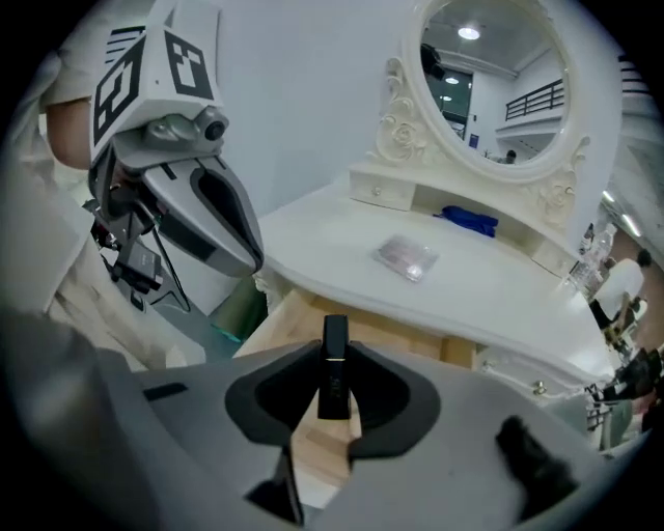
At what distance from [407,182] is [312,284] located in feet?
1.09

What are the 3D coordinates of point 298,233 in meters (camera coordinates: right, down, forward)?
(-0.070, -0.059, 0.283)

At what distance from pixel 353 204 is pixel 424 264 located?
10.37 inches

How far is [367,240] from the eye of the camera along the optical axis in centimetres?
27.0

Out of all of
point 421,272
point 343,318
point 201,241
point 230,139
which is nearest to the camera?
point 201,241

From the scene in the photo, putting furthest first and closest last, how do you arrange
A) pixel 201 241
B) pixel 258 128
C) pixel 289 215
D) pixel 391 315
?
pixel 258 128, pixel 289 215, pixel 391 315, pixel 201 241

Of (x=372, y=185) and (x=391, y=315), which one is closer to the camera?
(x=391, y=315)

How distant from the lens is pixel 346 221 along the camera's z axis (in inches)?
12.73

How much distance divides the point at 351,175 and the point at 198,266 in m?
0.94

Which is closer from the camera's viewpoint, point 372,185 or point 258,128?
point 372,185

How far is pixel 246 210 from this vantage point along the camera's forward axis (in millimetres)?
127

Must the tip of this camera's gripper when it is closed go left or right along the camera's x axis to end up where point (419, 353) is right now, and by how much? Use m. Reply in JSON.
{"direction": "right", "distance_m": 0.164}

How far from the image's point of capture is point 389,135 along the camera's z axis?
36.0 centimetres

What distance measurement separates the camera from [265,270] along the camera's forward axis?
32.2 cm

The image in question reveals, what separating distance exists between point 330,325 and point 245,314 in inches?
38.02

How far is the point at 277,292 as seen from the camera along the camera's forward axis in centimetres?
36.3

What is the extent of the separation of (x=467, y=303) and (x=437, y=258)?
89mm

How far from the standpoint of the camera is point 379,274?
208 millimetres

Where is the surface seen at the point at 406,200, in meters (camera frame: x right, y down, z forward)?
(0.180, -0.166, 0.365)

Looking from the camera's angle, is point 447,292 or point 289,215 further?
point 289,215

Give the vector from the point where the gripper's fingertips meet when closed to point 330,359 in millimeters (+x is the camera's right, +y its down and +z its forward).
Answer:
(3, 19, 3)

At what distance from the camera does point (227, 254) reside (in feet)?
0.31

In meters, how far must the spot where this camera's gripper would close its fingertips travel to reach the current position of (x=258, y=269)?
0.07

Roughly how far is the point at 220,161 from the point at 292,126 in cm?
57.4

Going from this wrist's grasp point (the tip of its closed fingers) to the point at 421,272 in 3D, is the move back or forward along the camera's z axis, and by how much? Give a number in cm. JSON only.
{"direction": "forward", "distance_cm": 9.6}

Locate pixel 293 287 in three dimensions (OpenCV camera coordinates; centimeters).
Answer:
(-7.4, 3.9, 26.3)

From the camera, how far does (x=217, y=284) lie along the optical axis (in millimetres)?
881
